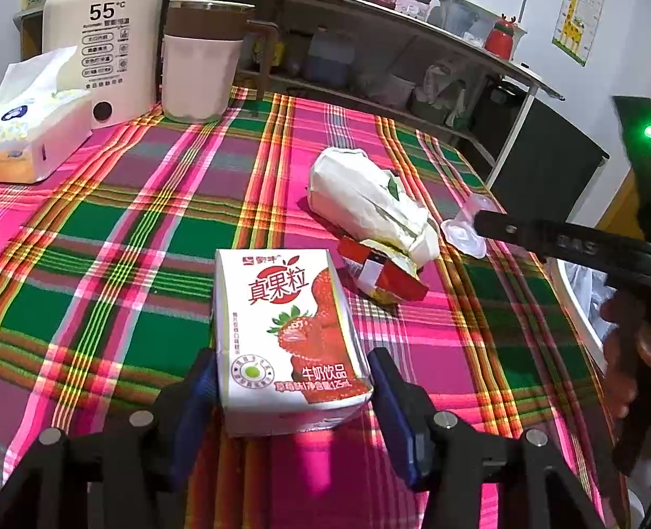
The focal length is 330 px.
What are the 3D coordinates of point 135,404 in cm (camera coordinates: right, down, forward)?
(-7.3, 5.6, 10.5)

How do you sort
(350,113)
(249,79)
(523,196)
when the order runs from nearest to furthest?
(350,113) < (249,79) < (523,196)

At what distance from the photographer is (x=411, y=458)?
0.069 m

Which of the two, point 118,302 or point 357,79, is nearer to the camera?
point 118,302

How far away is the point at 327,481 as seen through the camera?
0.106 metres

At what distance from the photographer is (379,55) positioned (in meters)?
1.081

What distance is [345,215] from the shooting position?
20.1 cm

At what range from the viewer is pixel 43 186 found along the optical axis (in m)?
0.172

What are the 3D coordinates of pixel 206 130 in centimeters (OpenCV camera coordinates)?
(-11.4, -13.2, 28.8)

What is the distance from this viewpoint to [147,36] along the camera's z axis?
232 mm

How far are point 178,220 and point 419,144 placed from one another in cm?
35.3

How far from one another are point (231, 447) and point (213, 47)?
317mm

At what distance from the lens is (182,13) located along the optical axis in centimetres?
21.7

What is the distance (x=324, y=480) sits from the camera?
0.106 m

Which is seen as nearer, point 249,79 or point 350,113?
point 350,113

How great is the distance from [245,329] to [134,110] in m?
0.299

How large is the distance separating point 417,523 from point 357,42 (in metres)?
1.326

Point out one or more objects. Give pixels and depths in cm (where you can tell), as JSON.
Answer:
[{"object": "tissue pack", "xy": [19, 138]}, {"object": "plaid tablecloth", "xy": [83, 250], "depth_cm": 14.8}, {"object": "white crumpled bag", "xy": [371, 202], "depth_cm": 18.9}, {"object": "white water warmer", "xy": [105, 47]}, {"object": "strawberry milk carton", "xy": [286, 335], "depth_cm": 11.2}, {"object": "pink jug", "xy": [201, 63], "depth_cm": 25.6}]
